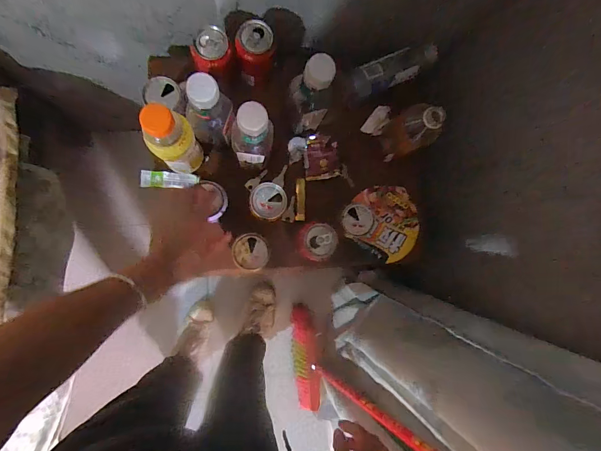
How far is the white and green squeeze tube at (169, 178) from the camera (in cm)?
61.3
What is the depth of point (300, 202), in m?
0.648
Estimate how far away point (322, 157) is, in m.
0.633
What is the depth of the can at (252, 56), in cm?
59.2
